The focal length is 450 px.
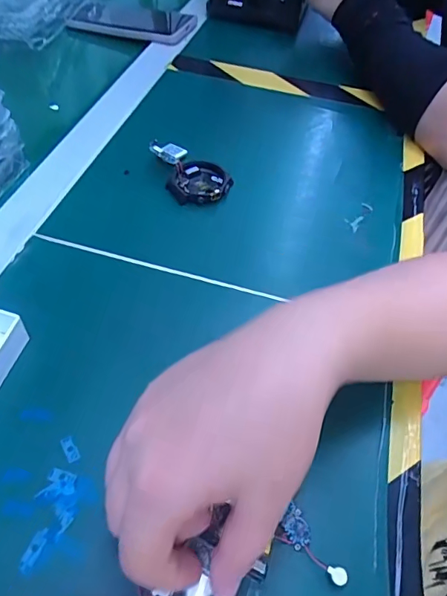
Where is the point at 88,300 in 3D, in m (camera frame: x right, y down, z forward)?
(-0.095, 0.002, 0.317)

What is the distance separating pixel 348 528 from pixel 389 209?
0.271 metres

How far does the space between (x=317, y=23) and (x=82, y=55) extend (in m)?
0.319

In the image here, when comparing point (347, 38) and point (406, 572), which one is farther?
point (347, 38)

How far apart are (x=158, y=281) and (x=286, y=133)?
0.232m

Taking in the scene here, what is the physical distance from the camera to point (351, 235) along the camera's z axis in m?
0.380

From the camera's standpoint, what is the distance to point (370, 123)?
0.489 m

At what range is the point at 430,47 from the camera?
467mm

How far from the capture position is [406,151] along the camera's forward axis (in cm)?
44.9

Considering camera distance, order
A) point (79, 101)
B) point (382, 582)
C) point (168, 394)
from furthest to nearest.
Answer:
1. point (79, 101)
2. point (382, 582)
3. point (168, 394)

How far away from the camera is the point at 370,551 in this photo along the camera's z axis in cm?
23.3

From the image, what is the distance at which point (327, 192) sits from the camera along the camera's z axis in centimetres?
40.8

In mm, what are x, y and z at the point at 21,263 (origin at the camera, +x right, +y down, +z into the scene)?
(-150, -26, 334)

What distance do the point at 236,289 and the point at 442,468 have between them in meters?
0.258

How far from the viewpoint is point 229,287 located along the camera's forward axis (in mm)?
336

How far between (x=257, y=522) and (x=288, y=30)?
0.649 metres

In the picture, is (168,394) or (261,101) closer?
(168,394)

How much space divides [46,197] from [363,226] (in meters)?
0.278

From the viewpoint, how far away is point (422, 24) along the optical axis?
26.93 inches

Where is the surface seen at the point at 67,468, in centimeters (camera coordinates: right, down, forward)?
(-8.7, 9.5, 25.1)

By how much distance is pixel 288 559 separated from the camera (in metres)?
0.228

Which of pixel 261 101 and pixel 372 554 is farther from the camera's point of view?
pixel 261 101

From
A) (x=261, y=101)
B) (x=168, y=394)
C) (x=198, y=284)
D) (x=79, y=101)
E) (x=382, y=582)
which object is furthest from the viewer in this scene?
(x=79, y=101)
